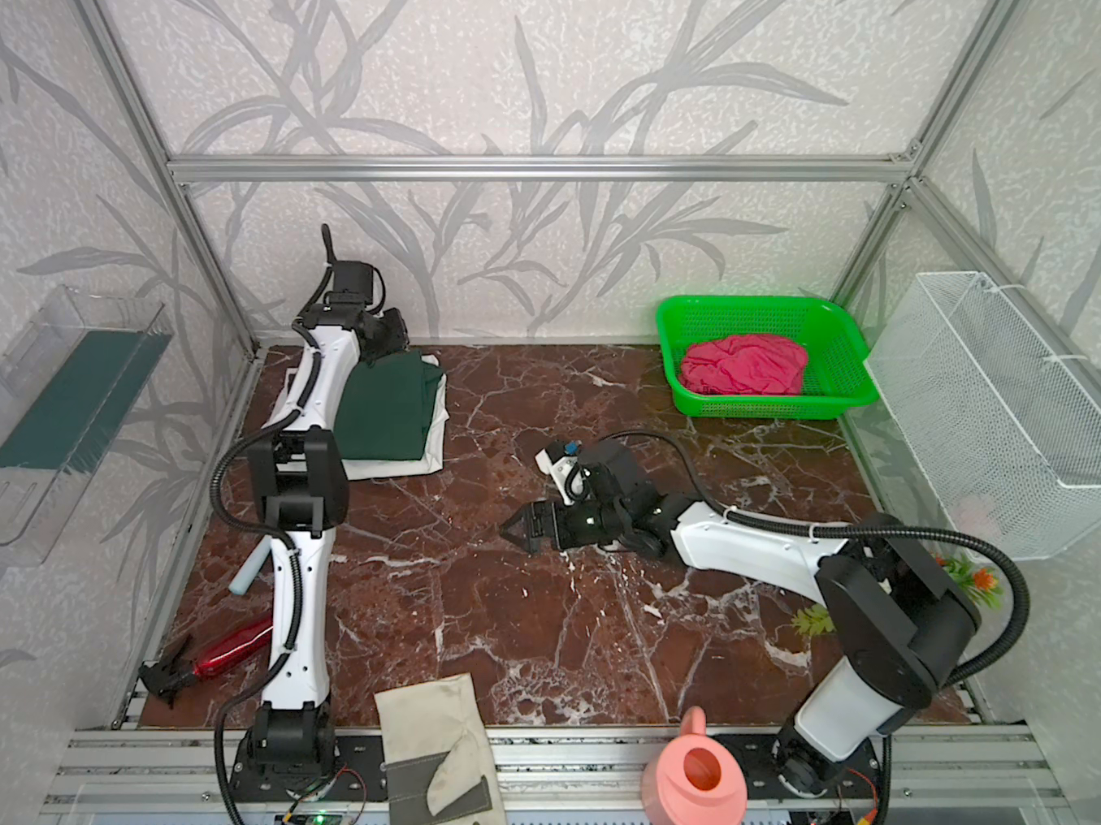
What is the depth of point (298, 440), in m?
0.680
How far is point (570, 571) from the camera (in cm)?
92.6
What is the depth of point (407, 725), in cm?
77.7
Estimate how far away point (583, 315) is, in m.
1.245
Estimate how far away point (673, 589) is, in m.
0.909
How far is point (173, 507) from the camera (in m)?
1.017
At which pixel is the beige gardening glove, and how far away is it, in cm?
(434, 736), 76.9 cm
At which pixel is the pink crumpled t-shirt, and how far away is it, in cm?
(758, 364), 113.1 cm
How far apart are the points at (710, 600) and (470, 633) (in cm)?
36.1
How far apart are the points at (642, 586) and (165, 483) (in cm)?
79.5
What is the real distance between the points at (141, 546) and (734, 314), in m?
1.137
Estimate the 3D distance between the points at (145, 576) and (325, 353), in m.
0.503
